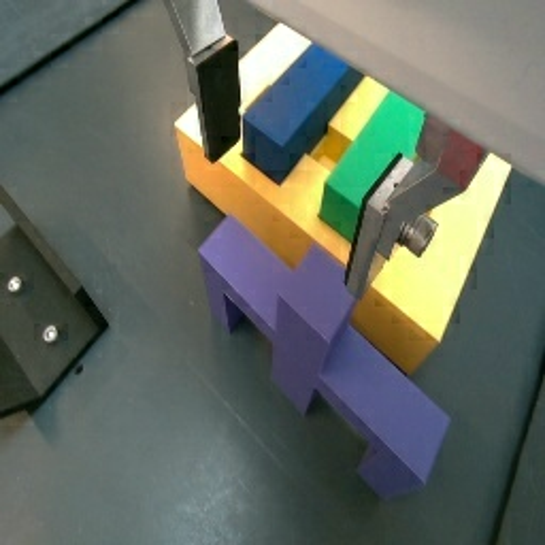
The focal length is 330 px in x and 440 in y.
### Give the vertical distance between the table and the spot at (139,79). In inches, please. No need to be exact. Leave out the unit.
0

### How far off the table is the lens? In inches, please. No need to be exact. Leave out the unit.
9

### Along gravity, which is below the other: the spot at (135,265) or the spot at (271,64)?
spot at (135,265)

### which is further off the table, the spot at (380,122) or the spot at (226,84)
spot at (226,84)

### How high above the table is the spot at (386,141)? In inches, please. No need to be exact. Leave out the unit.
3

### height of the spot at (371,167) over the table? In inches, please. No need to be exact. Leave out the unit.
3

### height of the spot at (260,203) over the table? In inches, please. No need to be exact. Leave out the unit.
2

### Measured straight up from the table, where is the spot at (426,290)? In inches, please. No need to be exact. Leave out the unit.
2

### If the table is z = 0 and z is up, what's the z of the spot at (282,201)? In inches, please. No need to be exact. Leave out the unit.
2

